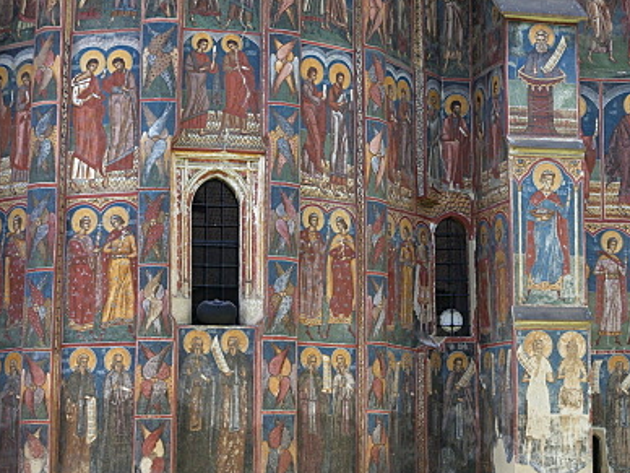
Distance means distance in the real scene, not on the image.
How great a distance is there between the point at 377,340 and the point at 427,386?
814mm

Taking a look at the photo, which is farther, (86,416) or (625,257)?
(625,257)

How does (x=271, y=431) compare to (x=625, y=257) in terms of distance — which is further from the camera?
(x=625, y=257)

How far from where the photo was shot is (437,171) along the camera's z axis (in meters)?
12.4

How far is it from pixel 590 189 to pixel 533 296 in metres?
1.97

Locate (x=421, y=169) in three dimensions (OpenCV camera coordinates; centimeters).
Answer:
(99, -62, 1221)

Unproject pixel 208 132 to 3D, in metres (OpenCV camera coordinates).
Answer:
(-0.87, -0.86, 11.06)

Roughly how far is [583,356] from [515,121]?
7.14 ft

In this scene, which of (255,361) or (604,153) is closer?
(255,361)

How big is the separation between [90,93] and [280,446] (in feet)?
10.9

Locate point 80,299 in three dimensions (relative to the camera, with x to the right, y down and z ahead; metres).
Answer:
(-1.90, 0.52, 10.98)

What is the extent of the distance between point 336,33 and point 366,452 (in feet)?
12.0

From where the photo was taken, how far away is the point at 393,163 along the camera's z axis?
1192 cm

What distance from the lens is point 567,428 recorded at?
11.3m

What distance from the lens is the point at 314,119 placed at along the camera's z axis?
1137 cm

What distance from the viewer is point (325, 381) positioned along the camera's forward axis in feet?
36.5

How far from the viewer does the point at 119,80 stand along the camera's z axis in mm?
11170

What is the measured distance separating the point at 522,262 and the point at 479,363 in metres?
1.19

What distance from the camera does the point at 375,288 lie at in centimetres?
1156

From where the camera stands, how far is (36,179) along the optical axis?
11.3 meters

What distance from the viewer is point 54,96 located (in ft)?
37.1
